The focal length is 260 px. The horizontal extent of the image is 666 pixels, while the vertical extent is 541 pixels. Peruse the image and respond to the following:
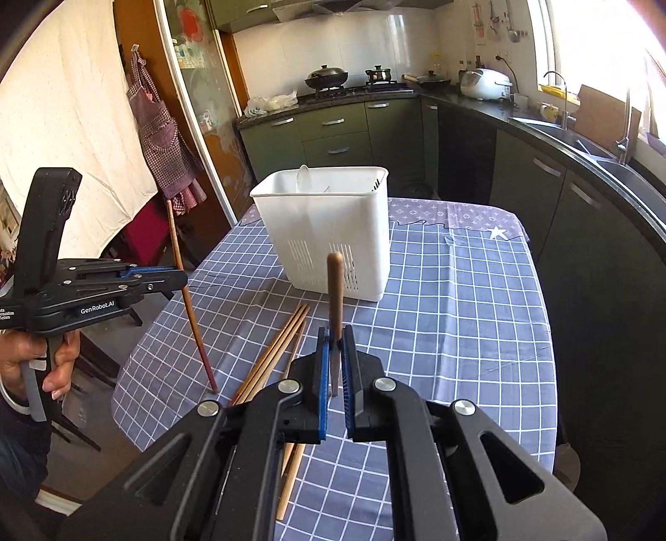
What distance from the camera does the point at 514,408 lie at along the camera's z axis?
0.617 ft

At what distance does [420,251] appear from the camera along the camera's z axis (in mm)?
379

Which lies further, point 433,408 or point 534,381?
point 534,381

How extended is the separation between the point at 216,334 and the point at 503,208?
112.5 centimetres

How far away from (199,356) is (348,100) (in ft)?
5.605

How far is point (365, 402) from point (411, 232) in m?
0.379

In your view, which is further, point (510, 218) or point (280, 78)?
point (280, 78)

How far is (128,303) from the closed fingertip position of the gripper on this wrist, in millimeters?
144

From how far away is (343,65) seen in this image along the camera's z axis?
1594 mm

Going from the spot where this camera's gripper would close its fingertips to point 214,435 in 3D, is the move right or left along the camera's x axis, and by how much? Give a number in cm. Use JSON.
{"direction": "left", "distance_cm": 3.2}

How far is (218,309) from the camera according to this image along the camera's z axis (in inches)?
14.67

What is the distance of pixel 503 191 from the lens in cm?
85.4

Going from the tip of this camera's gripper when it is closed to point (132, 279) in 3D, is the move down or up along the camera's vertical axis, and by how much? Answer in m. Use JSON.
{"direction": "up", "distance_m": 0.033}

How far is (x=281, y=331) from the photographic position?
31.8 cm

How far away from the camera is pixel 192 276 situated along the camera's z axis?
451mm

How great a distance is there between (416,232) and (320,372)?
1.224 ft

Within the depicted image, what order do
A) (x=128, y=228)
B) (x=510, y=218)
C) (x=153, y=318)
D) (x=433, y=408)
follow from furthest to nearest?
(x=153, y=318) > (x=128, y=228) > (x=510, y=218) > (x=433, y=408)

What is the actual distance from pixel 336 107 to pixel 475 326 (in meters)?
1.669

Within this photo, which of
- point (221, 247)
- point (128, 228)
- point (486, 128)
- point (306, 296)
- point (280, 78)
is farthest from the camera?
point (280, 78)

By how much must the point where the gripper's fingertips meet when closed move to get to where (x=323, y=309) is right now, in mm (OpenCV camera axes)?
(-11, 9, 207)

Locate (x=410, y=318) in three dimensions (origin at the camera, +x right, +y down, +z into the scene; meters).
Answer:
(0.097, 0.053, 0.298)

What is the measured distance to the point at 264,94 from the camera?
5.687 feet

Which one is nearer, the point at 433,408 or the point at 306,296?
the point at 433,408

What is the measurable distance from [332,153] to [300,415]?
6.119 feet

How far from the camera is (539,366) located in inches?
8.18

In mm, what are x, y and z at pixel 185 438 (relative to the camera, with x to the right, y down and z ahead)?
(-38, 43, 49)

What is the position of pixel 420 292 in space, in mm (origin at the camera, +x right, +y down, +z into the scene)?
(118, 24, 324)
